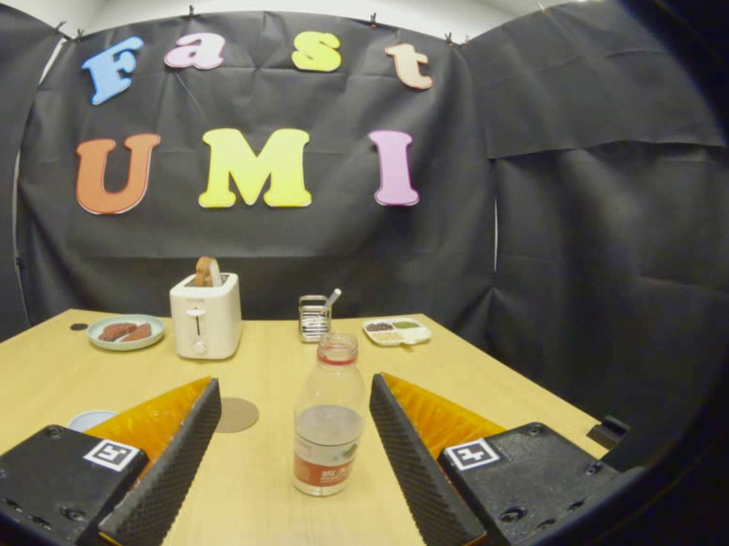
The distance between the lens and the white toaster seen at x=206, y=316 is 50.0 centimetres.
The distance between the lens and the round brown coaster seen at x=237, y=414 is 36.6 centimetres.
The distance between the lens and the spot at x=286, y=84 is 86.5 centimetres.
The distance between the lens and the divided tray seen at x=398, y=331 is 72.0 centimetres.
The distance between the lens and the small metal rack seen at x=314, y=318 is 68.3 centimetres.
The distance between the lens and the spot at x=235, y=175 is 83.2 centimetres.
